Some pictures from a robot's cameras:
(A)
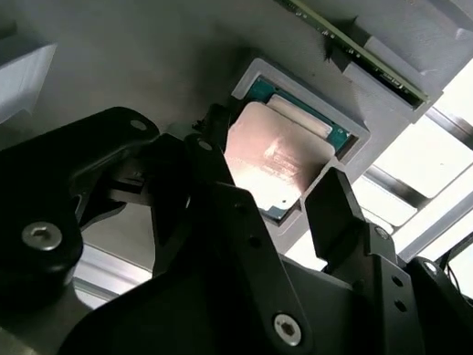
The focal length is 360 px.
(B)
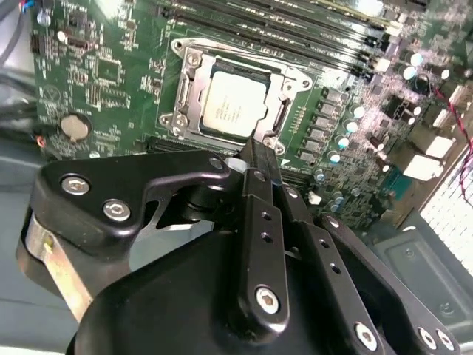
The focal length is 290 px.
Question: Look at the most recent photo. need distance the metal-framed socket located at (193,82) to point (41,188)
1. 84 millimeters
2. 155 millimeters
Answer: 2. 155 millimeters

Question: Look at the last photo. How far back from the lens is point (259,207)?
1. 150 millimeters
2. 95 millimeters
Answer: 2. 95 millimeters

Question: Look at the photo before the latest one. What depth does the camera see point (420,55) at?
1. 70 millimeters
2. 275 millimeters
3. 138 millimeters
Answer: 3. 138 millimeters

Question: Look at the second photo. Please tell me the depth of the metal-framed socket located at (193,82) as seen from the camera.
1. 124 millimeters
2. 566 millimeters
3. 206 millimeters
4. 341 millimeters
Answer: 3. 206 millimeters

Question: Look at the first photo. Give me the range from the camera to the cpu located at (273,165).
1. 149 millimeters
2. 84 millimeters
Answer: 1. 149 millimeters

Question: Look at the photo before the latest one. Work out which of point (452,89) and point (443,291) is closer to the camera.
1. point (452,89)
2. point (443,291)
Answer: 2. point (443,291)

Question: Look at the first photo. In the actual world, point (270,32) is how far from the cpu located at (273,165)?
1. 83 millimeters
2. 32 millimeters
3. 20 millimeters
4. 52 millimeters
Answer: 4. 52 millimeters

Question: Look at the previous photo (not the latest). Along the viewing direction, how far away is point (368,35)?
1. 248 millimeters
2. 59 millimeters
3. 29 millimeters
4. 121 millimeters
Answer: 4. 121 millimeters

